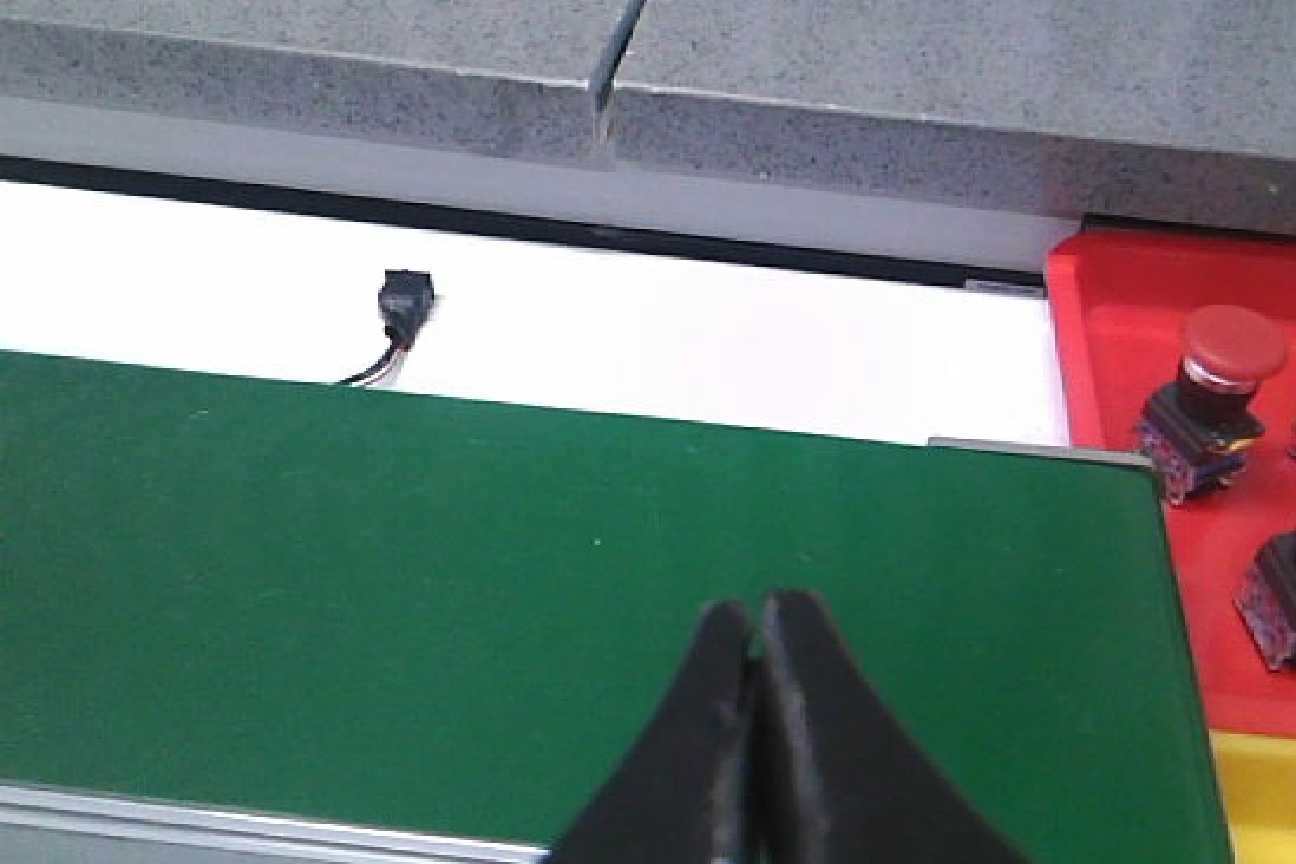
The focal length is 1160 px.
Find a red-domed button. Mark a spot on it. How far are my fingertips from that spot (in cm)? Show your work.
Where the fingertips would meet: at (777, 691), depth ≈ 11.7 cm
Red-domed button: at (1235, 345), depth ≈ 42.3 cm
Forward = object depth - fingertip depth = 42.3 - 11.7 = 30.6 cm
Right of the fingertips ≈ 17.3 cm
Down from the fingertips ≈ -4.1 cm
Straight-line distance = √(forward² + right² + down²) = √(30.6² + 17.3² + (-4.1)²) = 35.4 cm
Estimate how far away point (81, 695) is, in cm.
31.1
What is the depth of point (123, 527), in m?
0.349
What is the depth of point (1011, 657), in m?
0.334
